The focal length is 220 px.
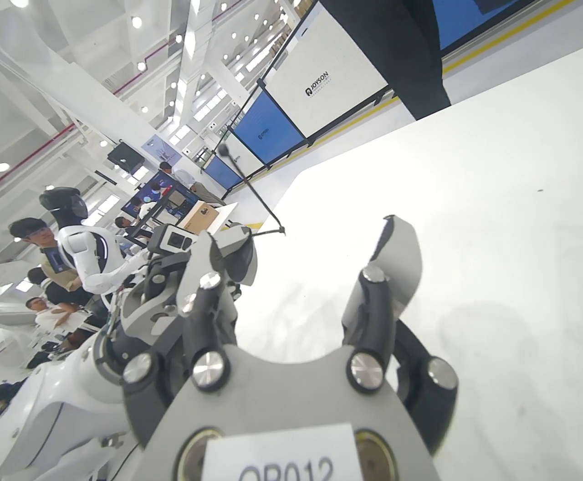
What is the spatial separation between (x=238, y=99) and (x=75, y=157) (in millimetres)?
3729

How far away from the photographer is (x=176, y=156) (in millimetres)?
4335

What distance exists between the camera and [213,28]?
164.29 inches

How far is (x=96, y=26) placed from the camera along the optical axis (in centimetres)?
320.5

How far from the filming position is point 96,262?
1210 millimetres

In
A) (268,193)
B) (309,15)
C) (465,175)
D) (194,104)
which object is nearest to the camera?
(465,175)

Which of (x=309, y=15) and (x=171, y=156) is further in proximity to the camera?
(x=171, y=156)

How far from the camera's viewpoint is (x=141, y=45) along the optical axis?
386.7 cm

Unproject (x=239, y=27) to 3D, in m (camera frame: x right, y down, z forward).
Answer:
(-1.245, -4.509, 4.513)

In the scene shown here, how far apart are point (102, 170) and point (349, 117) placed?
5.34 m

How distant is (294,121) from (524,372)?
3222 millimetres

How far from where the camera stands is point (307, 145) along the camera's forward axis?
3.06 meters

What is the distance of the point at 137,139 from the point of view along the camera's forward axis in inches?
151.12

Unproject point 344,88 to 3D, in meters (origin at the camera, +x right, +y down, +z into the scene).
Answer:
(0.531, -1.542, 2.224)

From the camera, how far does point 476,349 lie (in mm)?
151

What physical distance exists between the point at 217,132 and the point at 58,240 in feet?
15.79

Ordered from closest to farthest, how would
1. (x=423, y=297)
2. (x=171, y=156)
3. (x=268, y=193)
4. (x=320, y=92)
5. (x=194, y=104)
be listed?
(x=423, y=297)
(x=320, y=92)
(x=268, y=193)
(x=171, y=156)
(x=194, y=104)

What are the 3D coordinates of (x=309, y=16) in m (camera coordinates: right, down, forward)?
(0.126, -1.968, 1.872)

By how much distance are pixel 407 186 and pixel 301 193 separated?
30.7 centimetres

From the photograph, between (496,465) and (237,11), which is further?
(237,11)

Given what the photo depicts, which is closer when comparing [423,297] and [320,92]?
[423,297]

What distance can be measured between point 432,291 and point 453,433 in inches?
4.01

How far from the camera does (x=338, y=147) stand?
2.22m
